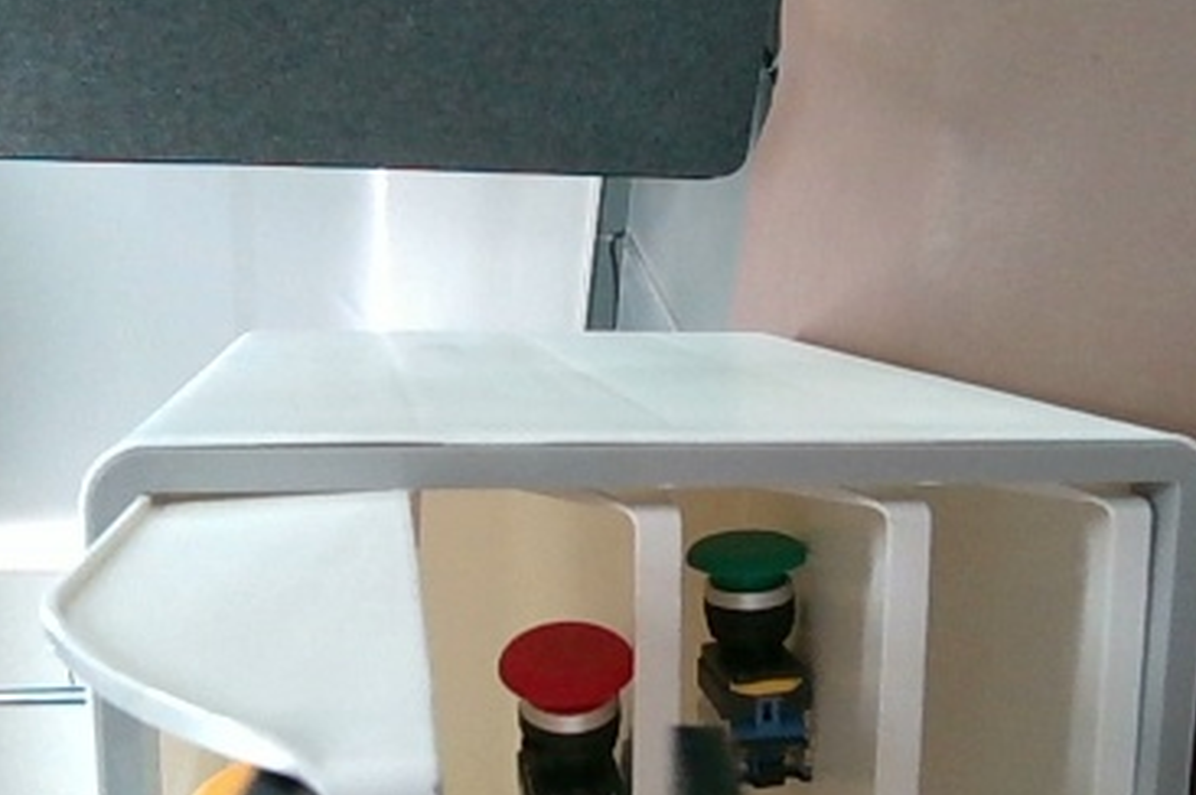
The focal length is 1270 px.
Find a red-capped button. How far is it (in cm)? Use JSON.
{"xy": [568, 669], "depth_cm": 35.9}
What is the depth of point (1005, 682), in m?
0.382
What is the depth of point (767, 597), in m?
0.398
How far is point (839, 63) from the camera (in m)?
0.619
